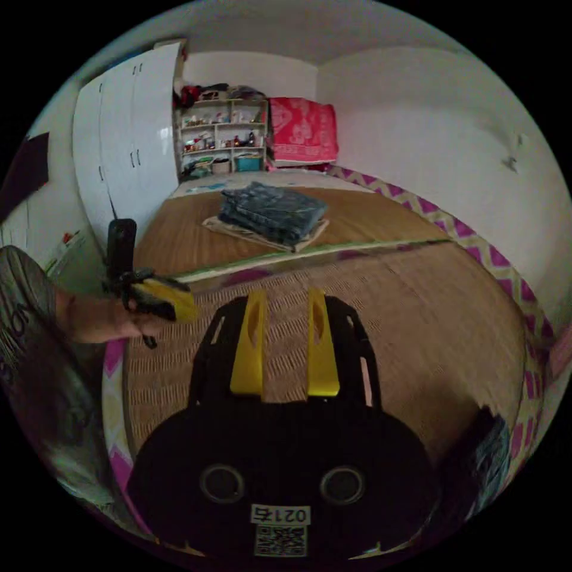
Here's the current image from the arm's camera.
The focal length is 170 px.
Between the spot at pixel [385, 157] and the spot at pixel [420, 296], how far is it in inches? Tell me briefly.
~79.5 inches
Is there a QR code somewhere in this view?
Yes, there is.
Please give distance of the woven mat at [381, 310] from the spot at pixel [390, 294]. Give it in inches. Tell me briefly.
Just about 3.5 inches.
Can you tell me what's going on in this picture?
A fisheye view from a gripper with yellow fingers shows a bedroom where folded denim rests on a mat-covered bed, with a white wardrobe and filled shelves behind it and a person's arm at the left.
What is the distance between the spot at pixel [241, 151] and the spot at pixel [195, 285], measured point to point in inches? Tell me briefly.
112.0 inches or so.
Estimate the camera's range to the spot at pixel [390, 294]. Give it in inches. Tell me briefly.
Estimated at 19.1 inches.
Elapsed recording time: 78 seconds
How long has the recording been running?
The recording has been running for 78 seconds.
